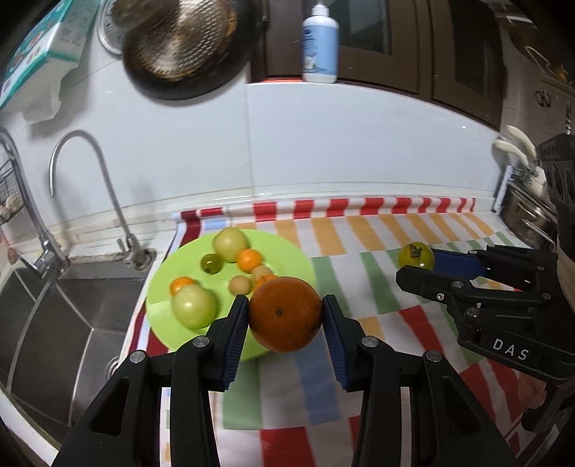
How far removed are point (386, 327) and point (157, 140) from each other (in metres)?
0.446

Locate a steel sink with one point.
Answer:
(72, 316)

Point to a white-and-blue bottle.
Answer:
(320, 43)

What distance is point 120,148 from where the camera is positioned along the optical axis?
0.970 feet

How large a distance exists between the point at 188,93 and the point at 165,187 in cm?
18.1

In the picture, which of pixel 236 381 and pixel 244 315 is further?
pixel 236 381

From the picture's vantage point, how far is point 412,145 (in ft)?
1.186

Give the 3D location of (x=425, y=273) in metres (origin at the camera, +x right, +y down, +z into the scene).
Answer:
(0.089, 0.019, 0.119)

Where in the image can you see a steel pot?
[525,212]

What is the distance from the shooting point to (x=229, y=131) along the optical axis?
1.053 ft

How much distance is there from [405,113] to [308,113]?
0.193 m

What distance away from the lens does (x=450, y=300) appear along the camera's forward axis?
9.6 centimetres

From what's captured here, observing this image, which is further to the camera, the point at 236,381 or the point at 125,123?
the point at 125,123

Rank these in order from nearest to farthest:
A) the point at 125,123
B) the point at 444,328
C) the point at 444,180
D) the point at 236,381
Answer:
the point at 236,381 < the point at 444,328 < the point at 125,123 < the point at 444,180

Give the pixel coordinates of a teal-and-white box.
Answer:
[40, 47]

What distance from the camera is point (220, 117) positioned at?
30.3 centimetres

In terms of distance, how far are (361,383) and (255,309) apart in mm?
63

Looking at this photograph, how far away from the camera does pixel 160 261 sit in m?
0.329

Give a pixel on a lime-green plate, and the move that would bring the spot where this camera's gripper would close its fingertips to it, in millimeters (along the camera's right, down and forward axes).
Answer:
(291, 252), offset (9, -24, 181)

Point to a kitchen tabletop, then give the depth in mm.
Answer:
(377, 259), 320 mm

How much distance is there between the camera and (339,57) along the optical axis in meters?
0.303

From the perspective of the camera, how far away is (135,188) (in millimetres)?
352

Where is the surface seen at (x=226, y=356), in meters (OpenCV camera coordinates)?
(-0.022, 0.042, 0.073)
